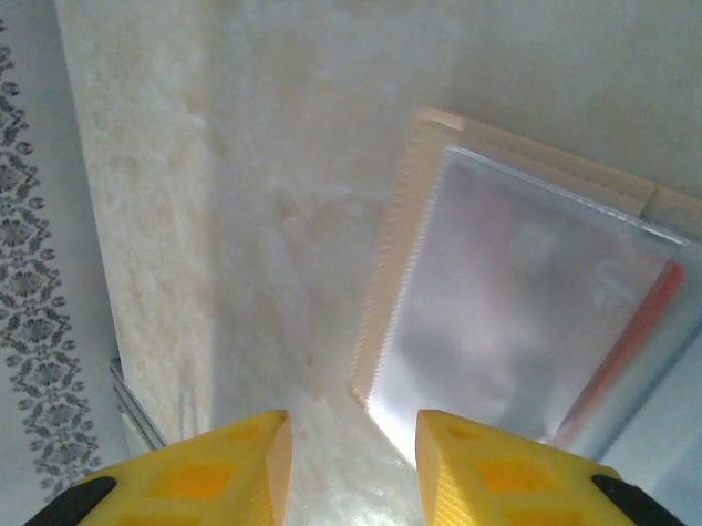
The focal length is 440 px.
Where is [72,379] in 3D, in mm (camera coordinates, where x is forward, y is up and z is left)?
(547, -148, 354)

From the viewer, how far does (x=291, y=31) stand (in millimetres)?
155

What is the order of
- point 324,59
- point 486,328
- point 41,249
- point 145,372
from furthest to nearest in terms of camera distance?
1. point 41,249
2. point 145,372
3. point 324,59
4. point 486,328

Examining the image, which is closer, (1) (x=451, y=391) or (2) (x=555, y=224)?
(2) (x=555, y=224)

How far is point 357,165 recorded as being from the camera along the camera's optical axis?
0.474 ft

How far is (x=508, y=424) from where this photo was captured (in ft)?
0.391

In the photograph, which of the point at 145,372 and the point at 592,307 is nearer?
the point at 592,307

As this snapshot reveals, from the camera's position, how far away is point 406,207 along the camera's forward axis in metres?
0.132

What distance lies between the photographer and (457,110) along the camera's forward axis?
11.2 centimetres

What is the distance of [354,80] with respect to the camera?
0.137m

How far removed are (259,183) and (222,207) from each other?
4.4 cm

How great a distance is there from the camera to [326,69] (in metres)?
0.146

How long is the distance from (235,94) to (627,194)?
16.3 centimetres

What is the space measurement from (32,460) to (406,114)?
65.4 cm

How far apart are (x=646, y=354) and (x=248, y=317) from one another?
0.182m

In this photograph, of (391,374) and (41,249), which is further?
(41,249)

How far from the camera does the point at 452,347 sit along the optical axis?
0.129 m

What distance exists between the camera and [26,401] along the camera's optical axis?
0.519m

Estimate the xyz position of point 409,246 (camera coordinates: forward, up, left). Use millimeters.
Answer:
(134, 5, -18)

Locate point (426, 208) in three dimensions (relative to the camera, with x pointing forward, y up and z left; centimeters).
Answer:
(12.6, 1.6, -2.2)

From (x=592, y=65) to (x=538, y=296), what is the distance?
5.1 cm

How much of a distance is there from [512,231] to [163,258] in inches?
10.77

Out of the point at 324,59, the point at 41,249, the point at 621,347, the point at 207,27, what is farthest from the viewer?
the point at 41,249
